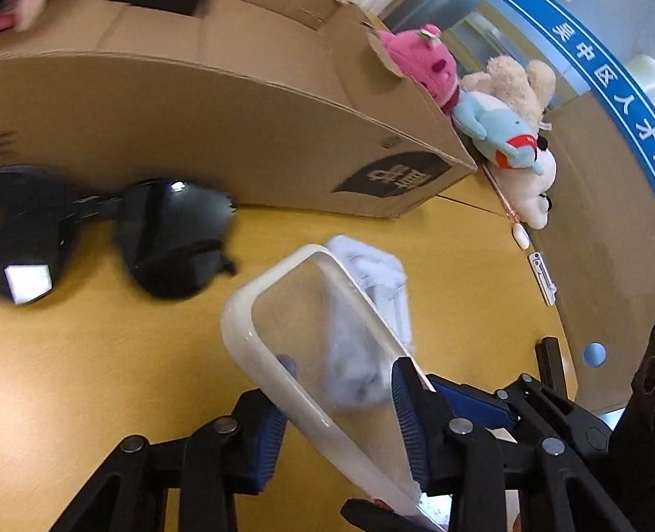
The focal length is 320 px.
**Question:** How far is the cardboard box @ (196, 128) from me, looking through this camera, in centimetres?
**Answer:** 11.6 centimetres.

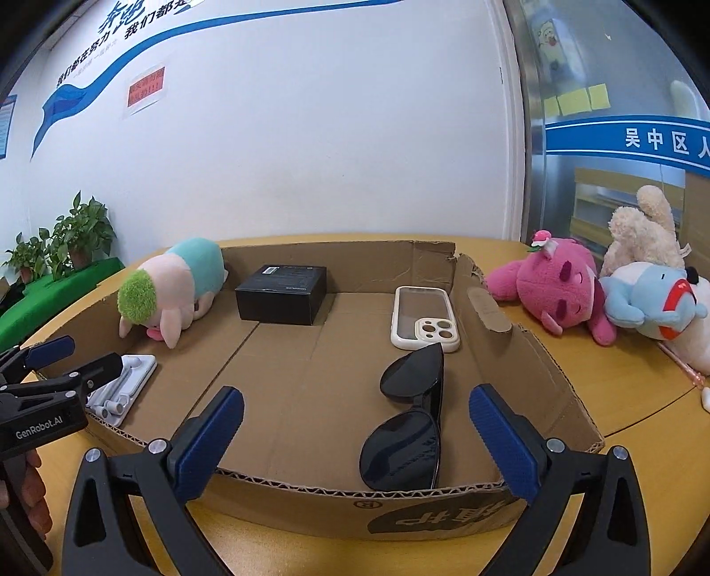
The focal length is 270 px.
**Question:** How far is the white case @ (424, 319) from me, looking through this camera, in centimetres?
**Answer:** 30.6 centimetres.

